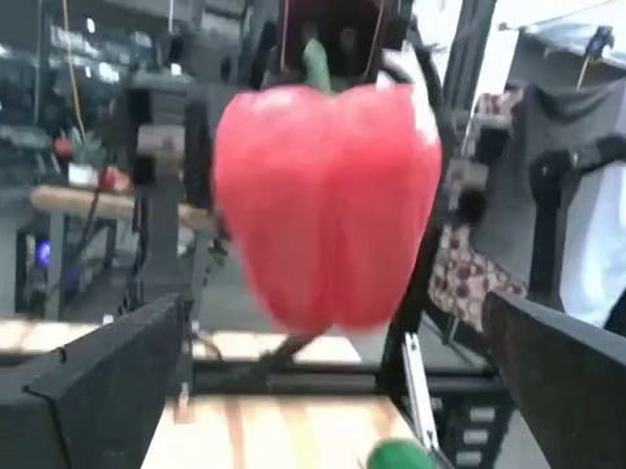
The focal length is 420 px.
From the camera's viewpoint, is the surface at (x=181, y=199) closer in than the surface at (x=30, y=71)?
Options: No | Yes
Yes

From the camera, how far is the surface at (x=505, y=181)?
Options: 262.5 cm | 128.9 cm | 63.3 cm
262.5 cm

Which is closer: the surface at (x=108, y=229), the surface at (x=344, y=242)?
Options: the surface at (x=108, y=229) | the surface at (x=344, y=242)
the surface at (x=344, y=242)

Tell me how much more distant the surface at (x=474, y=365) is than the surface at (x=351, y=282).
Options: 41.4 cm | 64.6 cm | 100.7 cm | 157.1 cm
64.6 cm

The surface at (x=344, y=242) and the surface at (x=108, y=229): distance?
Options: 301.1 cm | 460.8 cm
301.1 cm

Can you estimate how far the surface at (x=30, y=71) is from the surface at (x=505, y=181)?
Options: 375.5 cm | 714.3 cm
375.5 cm

